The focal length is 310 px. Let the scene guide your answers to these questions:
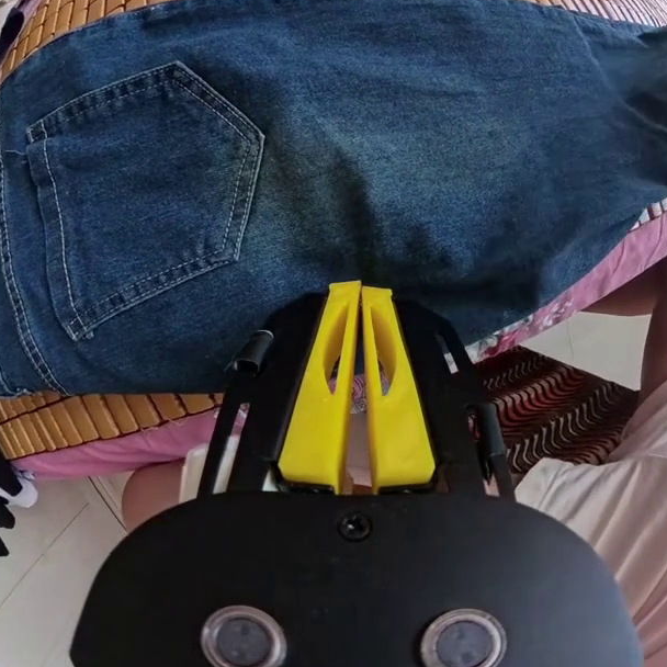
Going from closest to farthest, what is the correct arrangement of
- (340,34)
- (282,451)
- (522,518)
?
(522,518), (282,451), (340,34)

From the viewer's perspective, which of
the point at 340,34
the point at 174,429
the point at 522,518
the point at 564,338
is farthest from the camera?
the point at 564,338

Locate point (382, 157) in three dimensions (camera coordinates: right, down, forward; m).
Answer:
(0.027, -0.099, 0.155)

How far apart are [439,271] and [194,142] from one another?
164 millimetres

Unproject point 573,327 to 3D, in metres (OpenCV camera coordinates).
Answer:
(0.739, 0.007, 0.779)

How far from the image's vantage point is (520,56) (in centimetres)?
14.7

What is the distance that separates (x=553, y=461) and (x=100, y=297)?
1.318ft

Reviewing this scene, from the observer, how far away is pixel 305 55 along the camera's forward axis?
13.6 centimetres

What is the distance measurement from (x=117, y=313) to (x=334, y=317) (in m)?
0.145

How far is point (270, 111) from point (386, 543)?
0.191 m

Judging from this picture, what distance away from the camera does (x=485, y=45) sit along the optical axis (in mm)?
145

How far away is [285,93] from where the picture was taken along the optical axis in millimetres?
138

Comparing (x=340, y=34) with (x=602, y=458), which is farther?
(x=602, y=458)

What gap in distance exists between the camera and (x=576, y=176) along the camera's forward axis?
0.555 feet

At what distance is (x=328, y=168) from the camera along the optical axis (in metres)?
0.153

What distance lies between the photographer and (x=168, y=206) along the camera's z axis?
155 millimetres

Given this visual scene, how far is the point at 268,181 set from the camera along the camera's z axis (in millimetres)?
157

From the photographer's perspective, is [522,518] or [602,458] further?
[602,458]

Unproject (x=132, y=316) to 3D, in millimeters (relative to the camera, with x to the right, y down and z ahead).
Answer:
(-122, -6, 167)

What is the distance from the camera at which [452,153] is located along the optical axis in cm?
16.0

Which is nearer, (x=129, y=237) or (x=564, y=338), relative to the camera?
(x=129, y=237)

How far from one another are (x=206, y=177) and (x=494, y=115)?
0.635 ft

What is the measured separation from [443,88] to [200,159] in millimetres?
162
